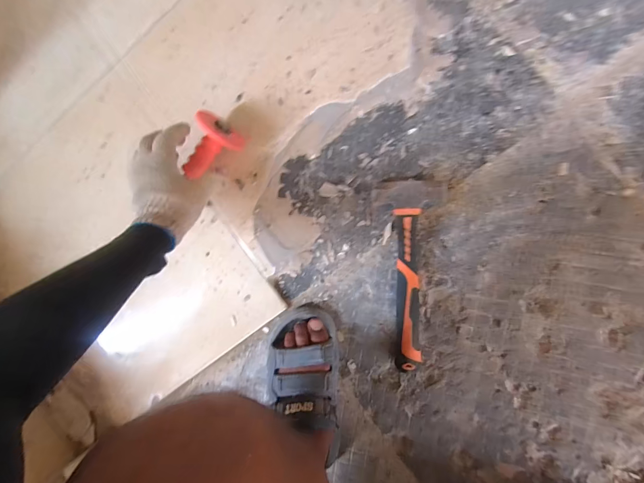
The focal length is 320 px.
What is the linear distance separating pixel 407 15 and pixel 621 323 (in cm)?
53.8

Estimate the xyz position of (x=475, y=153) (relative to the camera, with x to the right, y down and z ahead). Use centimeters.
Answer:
(22.5, -12.9, 46.7)

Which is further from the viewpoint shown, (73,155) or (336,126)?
(73,155)

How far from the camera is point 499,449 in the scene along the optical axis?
494 millimetres

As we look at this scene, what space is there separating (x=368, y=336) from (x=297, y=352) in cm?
11.7

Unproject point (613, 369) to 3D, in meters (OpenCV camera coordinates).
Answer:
(0.422, 0.185, 0.460)

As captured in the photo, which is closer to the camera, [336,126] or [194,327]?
[336,126]

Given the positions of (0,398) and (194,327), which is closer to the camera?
(0,398)

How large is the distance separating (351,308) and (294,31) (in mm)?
437

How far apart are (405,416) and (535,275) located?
0.297m

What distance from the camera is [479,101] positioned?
0.463 meters

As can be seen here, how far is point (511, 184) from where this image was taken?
46.2cm

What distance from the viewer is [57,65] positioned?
1.800 ft

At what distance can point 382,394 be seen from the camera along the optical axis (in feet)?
1.684

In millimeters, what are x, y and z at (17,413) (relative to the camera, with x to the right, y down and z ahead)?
(-220, 124, 230)

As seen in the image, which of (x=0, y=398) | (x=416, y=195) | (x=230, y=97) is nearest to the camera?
(x=0, y=398)

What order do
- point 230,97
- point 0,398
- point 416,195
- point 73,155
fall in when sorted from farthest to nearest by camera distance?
point 73,155, point 230,97, point 416,195, point 0,398

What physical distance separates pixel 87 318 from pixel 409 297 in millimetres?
383

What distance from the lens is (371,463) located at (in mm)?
524

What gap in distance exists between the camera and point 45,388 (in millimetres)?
253

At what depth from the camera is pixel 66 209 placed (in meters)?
0.565

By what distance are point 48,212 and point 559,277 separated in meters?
0.854

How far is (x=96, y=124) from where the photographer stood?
1.795ft
